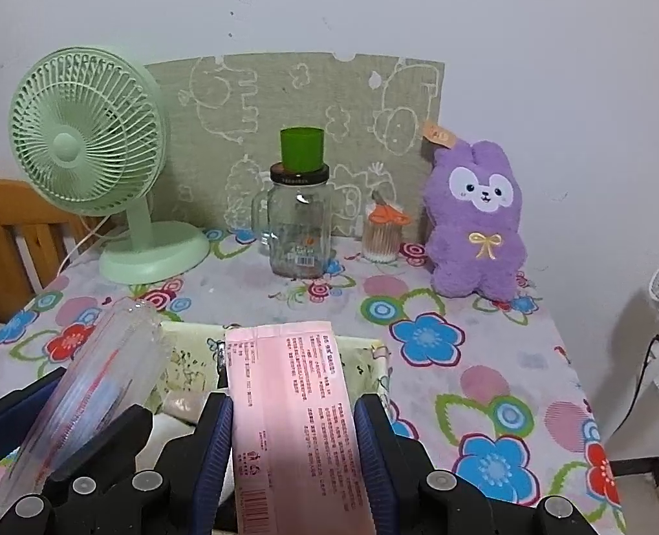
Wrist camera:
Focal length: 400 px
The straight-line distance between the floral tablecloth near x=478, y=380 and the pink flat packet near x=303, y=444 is 30.5cm.
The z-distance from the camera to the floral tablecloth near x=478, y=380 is 36.4cm.
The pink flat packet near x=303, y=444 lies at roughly 10.8cm from the camera.
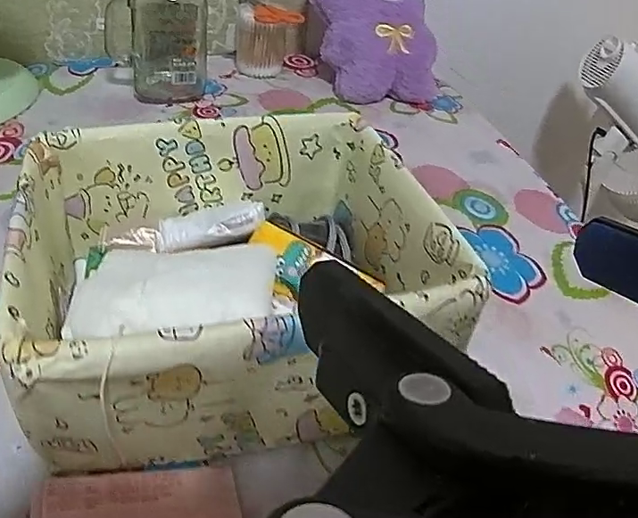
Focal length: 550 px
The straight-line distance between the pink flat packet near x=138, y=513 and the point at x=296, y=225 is 17.8cm.
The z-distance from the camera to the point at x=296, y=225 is 31.6cm.
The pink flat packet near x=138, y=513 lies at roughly 21.0cm from the camera.
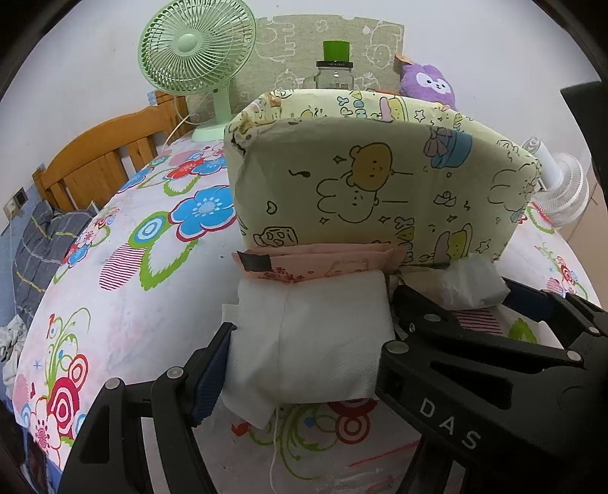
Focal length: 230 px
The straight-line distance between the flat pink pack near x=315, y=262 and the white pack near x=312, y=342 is 4.3cm.
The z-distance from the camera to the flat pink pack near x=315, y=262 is 11.8cm.
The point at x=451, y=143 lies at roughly 8.1cm from the camera.
